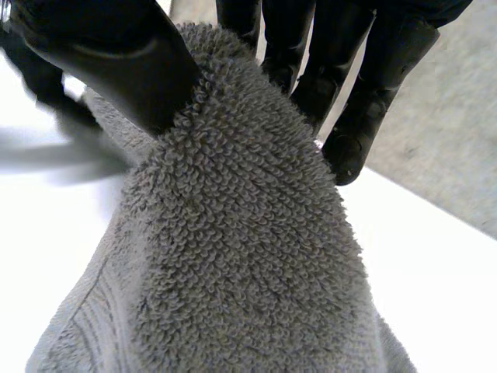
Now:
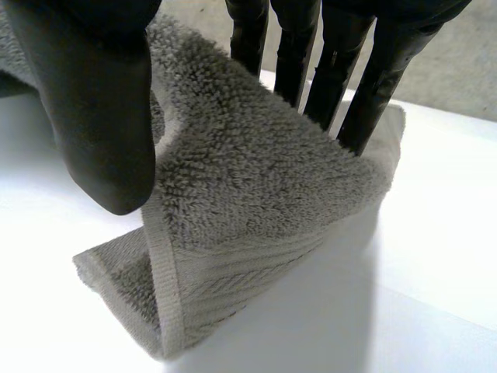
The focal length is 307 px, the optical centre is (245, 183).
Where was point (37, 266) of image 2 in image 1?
[80, 271]
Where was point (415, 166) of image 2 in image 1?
[394, 266]
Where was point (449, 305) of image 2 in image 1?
out of view
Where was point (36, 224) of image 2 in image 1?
[86, 236]
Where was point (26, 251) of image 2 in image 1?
[74, 257]
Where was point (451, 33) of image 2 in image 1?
[468, 150]
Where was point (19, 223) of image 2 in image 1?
[74, 232]
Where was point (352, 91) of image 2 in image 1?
[370, 172]
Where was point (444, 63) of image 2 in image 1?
[457, 173]
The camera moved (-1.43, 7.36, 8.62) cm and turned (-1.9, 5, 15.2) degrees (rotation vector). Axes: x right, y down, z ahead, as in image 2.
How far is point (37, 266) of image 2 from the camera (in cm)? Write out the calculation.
Same point in image 1: (80, 271)
Lens distortion: small
Without the rotation = (80, 271) rotated by (1.9, -5, -15.2) degrees = (75, 309)
Parallax in y = 309 − 266 = 43 px
Pixels from centre = 309 − 183 = 126 px
Depth = (focal length × move down − pixels from centre × move ahead) / parallax = (307 × 7.36 − 126 × 8.62) / 43 = (2259.52 − 1086.12) / 43 = 1173.4 / 43 = 27.3 cm
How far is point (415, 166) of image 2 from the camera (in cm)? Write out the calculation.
Same point in image 1: (394, 266)
Lens distortion: small
Without the rotation = (394, 266) rotated by (1.9, -5, -15.2) degrees = (376, 216)
Parallax in y = 216 − 166 = 50 px
Pixels from centre = 216 − 183 = 33 px
Depth = (focal length × move down − pixels from centre × move ahead) / parallax = (307 × 7.36 − 33 × 8.62) / 50 = (2259.52 − 284.46) / 50 = 1975.06 / 50 = 39.5 cm
